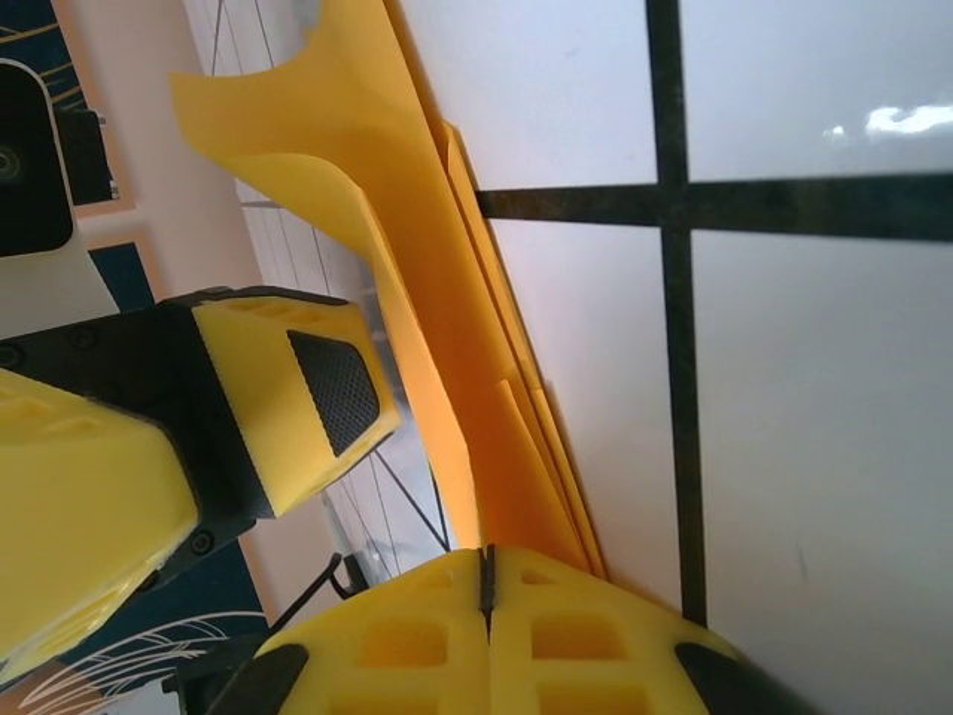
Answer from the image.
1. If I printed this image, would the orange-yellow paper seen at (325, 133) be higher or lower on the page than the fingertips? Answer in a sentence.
In the image, the orange-yellow paper seen at (325, 133) appears higher than the fingertips.
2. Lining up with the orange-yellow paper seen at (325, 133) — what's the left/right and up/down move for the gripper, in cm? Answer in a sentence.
Shift 3.3 cm left and 6.1 cm up.
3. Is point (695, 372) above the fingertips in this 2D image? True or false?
True.
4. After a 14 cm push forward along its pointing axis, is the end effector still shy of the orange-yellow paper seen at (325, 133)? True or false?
False.
